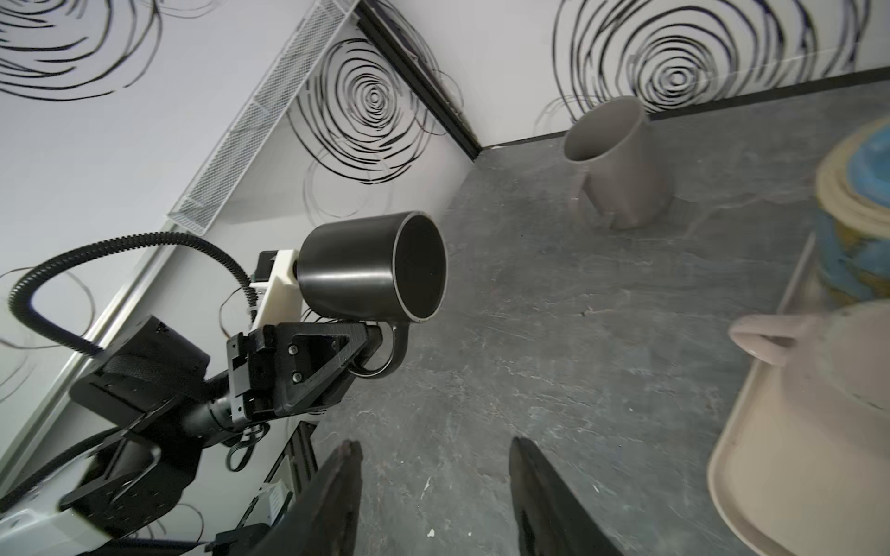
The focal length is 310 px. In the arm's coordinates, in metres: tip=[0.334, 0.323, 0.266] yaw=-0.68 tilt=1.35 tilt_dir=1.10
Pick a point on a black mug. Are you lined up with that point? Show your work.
Black mug: pixel (372, 265)
Where the gripper would land if lowered vertically: (668, 546)
Gap right in the picture ≈ -0.057 m
Gap up in the picture ≈ 0.126 m
Picture right, in the arm's axes = (cos(yaw), sin(yaw)) = (cos(-0.68), sin(-0.68)) = (0.778, -0.629)
Picture up, in the arm's axes = (-sin(yaw), cos(yaw)) = (0.629, 0.778)
Move = gap right × picture right + gap up × picture up = -0.057 × (0.778, -0.629) + 0.126 × (0.629, 0.778) = (0.035, 0.134) m
Target = tip + move = (0.334, 0.323) + (0.035, 0.134) = (0.369, 0.457) m
Distance to move = √(0.035² + 0.134²) = 0.138 m
Lined up (within 0.02 m)? 0.138 ≥ 0.02, so no
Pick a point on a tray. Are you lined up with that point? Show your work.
Tray: pixel (798, 489)
Where the gripper would land if lowered vertically: (668, 546)
Gap right in the picture ≈ 0.087 m
Gap up in the picture ≈ 0.019 m
Picture right, in the arm's axes = (cos(yaw), sin(yaw)) = (cos(-0.68), sin(-0.68)) = (0.778, -0.629)
Picture up, in the arm's axes = (-sin(yaw), cos(yaw)) = (0.629, 0.778)
Move = gap right × picture right + gap up × picture up = 0.087 × (0.778, -0.629) + 0.019 × (0.629, 0.778) = (0.080, -0.040) m
Target = tip + move = (0.334, 0.323) + (0.080, -0.040) = (0.414, 0.283) m
Distance to move = √(0.080² + (-0.040)²) = 0.089 m
Lined up (within 0.02 m)? 0.089 ≥ 0.02, so no
